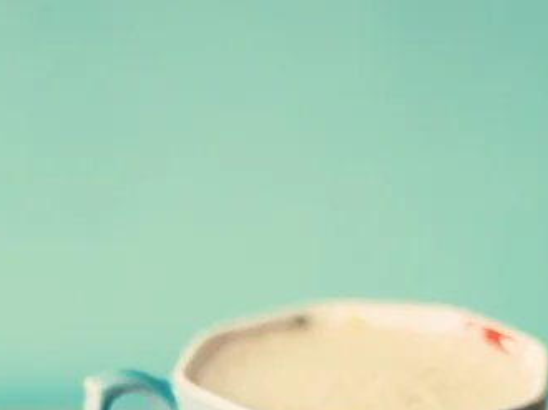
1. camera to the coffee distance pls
566 mm.
